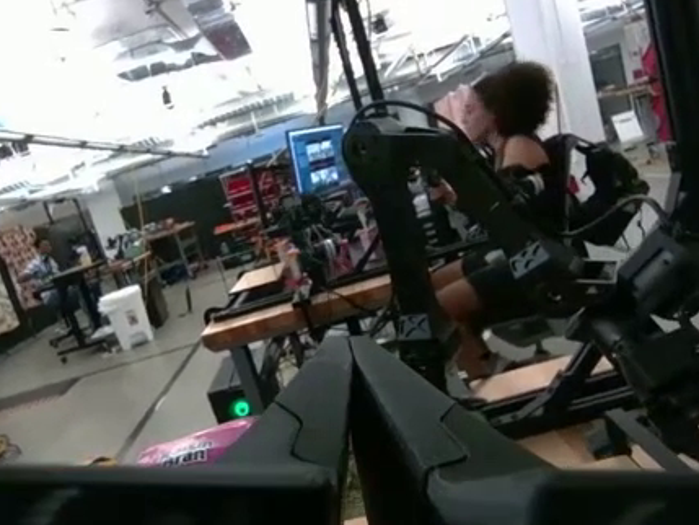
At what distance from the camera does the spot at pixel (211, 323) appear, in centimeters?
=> around 175.2 centimeters
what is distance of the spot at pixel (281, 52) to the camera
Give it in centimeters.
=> around 513.6 centimeters
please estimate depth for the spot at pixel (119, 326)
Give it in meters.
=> around 4.878 meters
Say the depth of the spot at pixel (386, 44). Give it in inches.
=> around 203.7 inches
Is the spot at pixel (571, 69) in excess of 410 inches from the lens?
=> no
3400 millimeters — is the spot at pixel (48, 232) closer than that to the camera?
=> no
